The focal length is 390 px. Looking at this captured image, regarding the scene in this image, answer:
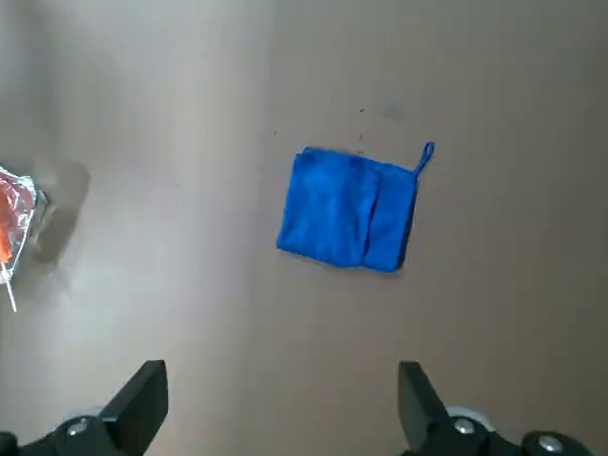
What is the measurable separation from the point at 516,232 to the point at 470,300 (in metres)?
0.11

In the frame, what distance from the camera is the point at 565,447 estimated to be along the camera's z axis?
0.09 m

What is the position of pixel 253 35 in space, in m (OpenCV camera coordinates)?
(-0.069, -0.260, 0.529)

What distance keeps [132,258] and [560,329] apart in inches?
24.25

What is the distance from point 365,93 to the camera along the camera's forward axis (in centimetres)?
52.8

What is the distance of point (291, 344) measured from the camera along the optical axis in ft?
1.85

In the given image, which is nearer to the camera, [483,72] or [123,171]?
[483,72]

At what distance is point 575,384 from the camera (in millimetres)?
547

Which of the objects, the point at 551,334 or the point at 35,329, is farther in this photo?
the point at 35,329

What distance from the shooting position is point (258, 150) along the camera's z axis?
21.33 inches

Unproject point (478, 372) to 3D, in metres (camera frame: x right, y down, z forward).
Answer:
(0.248, 0.206, 0.552)

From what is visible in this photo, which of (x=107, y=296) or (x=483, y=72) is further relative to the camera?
(x=107, y=296)

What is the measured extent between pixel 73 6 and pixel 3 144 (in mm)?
218

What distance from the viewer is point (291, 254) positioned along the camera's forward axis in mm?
552

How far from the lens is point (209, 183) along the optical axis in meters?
0.55

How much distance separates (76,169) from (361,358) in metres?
0.49

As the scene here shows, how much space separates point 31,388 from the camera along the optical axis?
1.931 feet

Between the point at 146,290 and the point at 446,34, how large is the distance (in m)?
0.55

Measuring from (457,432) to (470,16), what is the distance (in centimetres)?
56.4

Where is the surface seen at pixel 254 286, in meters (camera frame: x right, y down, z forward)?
(-0.070, 0.084, 0.559)

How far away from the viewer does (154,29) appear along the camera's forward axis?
0.54 meters
